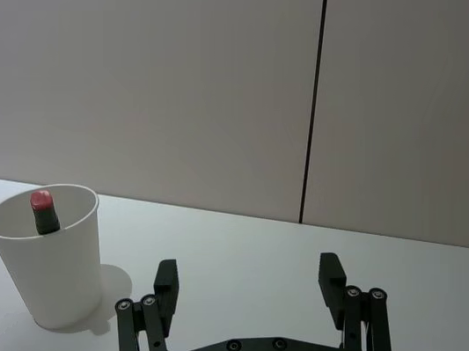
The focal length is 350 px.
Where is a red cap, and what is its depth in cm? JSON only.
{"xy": [40, 200], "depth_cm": 24.1}
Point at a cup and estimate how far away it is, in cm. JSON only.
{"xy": [54, 266], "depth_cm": 27.9}
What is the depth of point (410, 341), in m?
0.32
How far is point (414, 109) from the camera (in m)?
0.39
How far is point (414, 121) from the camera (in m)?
0.40
